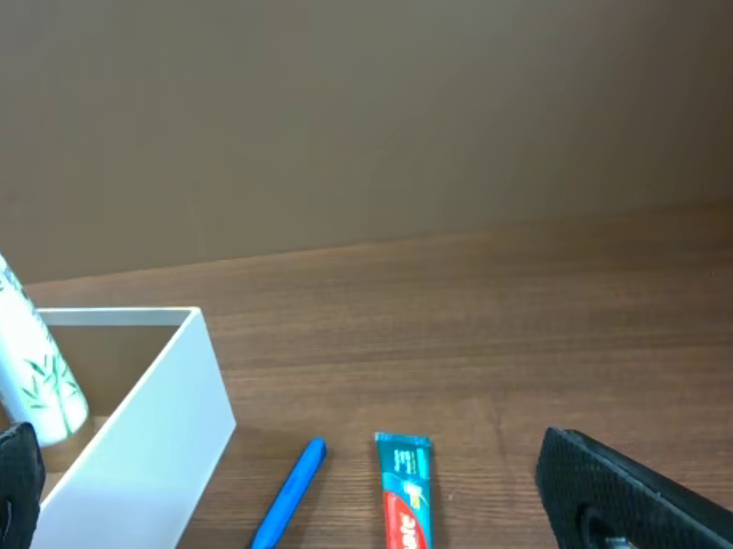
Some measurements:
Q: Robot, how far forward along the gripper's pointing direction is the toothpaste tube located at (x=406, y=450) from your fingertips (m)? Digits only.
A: 0.169
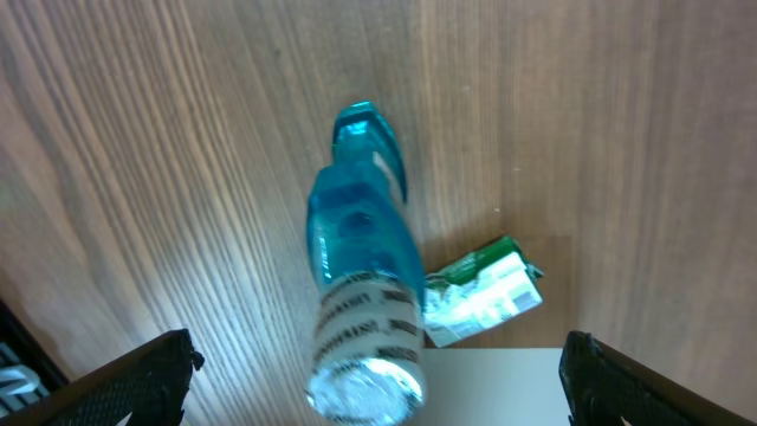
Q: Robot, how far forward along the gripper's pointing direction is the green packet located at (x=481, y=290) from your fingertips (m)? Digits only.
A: 0.142
